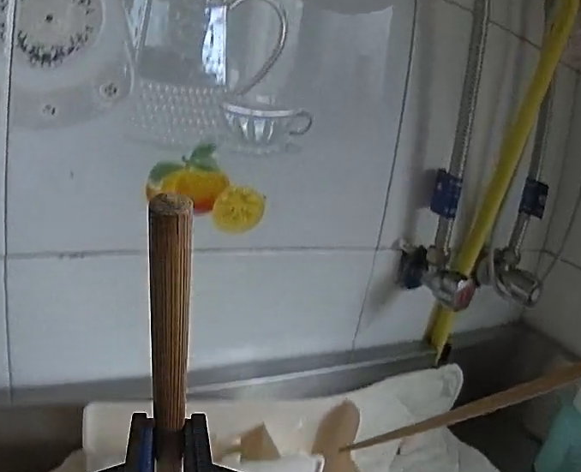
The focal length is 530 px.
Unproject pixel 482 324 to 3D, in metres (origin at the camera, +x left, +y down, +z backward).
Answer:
(-0.254, 0.106, -0.651)

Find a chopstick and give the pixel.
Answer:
(170,325)

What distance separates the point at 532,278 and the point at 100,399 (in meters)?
0.46

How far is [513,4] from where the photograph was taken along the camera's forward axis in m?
0.52

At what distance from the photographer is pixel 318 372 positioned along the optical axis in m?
0.48

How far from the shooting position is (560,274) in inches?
26.10

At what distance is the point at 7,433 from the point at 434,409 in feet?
1.54

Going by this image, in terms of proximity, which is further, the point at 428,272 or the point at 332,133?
the point at 428,272

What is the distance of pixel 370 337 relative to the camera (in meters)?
0.54

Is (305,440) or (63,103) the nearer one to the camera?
(63,103)

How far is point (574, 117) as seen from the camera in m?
0.64

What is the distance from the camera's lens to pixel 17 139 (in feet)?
1.00

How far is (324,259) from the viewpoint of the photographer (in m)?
0.47

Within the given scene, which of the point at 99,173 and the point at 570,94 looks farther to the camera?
the point at 570,94

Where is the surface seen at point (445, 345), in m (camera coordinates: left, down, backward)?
(-0.185, 0.122, -0.593)

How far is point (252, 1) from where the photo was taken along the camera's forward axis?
0.36 m

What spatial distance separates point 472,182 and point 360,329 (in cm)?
20.2

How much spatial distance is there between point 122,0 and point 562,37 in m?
0.40
